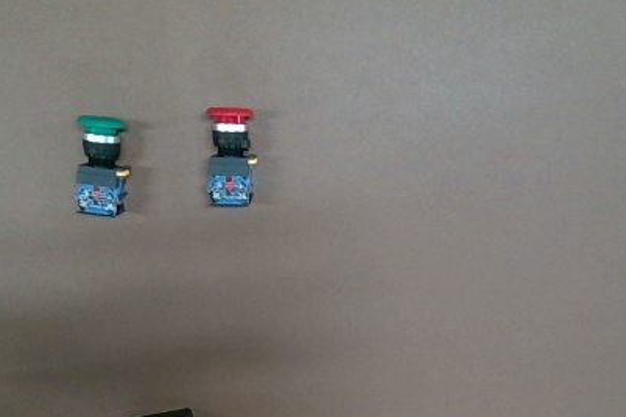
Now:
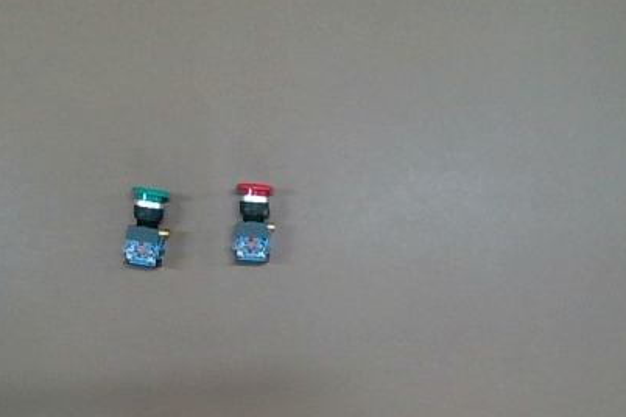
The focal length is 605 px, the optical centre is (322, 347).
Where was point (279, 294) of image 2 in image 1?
[266, 240]
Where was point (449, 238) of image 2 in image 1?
[468, 167]
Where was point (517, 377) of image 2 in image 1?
[542, 327]
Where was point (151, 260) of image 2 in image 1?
[111, 207]
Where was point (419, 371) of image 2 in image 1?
[430, 323]
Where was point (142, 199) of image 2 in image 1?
[92, 133]
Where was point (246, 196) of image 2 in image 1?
[220, 125]
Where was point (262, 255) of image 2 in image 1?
[243, 198]
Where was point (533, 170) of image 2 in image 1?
[574, 78]
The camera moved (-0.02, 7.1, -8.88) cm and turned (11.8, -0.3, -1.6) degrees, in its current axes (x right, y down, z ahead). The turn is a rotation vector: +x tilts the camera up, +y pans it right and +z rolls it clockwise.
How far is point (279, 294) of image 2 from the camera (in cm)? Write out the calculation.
Match in image 1: (266, 240)
Lens distortion: small
Without the rotation = (266, 240) rotated by (-11.8, 0.3, 1.6) degrees = (271, 364)
Shift in y = 364 − 294 = 70 px
Pixels from centre = 364 − 347 = 17 px
Depth = (focal length × move down − pixels from centre × move ahead) / shift = (605 × 7.1 − 17 × (-8.88)) / 70 = (4295.5 − (-150.96)) / 70 = 4446.46 / 70 = 63.5 cm
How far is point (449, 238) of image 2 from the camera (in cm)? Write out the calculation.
Match in image 1: (468, 167)
Lens distortion: small
Without the rotation = (468, 167) rotated by (-11.8, 0.3, 1.6) degrees = (469, 300)
Shift in y = 300 − 238 = 62 px
Pixels from centre = 300 − 347 = -47 px
Depth = (focal length × move down − pixels from centre × move ahead) / shift = (605 × 7.1 − (-47) × (-8.88)) / 62 = (4295.5 − 417.36) / 62 = 3878.14 / 62 = 62.6 cm
